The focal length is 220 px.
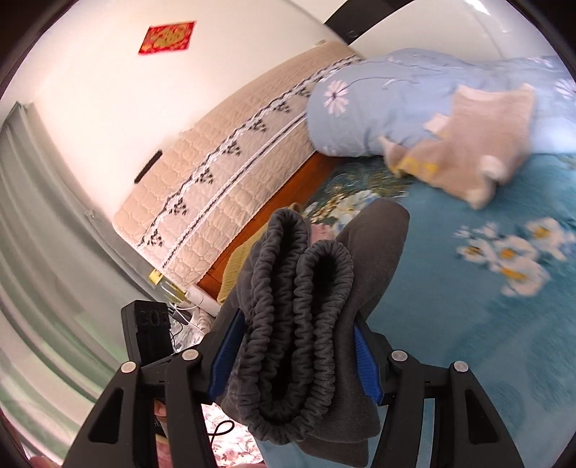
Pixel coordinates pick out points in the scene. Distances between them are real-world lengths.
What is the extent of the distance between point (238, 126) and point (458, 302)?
97.0 cm

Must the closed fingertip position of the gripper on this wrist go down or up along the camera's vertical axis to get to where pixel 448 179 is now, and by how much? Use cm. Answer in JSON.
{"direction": "up", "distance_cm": 19.6}

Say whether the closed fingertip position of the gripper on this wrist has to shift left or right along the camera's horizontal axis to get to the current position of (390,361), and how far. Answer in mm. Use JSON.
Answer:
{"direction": "right", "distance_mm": 36}

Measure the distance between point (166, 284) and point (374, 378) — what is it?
1042mm

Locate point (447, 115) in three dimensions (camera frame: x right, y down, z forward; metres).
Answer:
(0.410, -0.367, 0.397)

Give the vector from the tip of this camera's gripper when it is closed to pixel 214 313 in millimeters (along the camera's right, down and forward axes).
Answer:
(-322, 205, 727)

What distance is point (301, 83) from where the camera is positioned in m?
0.88

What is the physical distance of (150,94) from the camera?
2.367ft

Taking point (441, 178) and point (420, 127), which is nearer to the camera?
point (441, 178)

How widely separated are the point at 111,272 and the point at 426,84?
1.47 m

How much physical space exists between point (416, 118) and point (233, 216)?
0.74 m

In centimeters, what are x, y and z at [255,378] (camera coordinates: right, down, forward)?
(-1.7, 5.7, 9.0)

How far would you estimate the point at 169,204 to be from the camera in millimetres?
779

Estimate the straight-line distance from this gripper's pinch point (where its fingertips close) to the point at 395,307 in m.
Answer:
0.27

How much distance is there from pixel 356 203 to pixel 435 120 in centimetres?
36.2

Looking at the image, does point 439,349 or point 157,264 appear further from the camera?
point 157,264

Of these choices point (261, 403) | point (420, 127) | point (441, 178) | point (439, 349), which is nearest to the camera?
point (261, 403)

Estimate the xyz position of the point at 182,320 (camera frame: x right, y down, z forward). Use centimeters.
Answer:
(-42.8, 25.6, 77.0)

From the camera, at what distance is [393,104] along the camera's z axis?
51.5 centimetres

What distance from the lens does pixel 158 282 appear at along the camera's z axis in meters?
0.88

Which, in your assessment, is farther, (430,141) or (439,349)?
(430,141)

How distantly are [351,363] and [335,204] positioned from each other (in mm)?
718

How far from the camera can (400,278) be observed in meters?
0.37

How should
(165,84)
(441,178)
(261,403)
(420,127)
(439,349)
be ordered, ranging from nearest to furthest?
(261,403), (439,349), (441,178), (420,127), (165,84)

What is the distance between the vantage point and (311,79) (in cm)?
89.3

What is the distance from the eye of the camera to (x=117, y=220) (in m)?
0.73

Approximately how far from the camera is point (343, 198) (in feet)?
2.43
